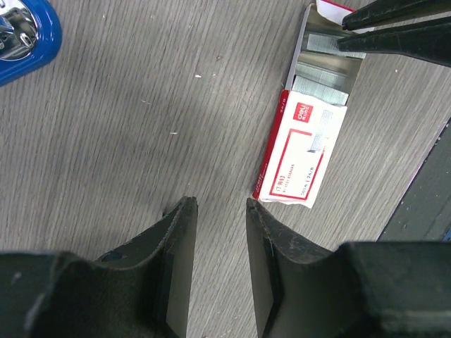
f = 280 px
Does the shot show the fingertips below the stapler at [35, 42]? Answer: yes
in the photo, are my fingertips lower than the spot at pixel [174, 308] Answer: no
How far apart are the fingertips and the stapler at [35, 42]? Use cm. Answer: 11.7 cm
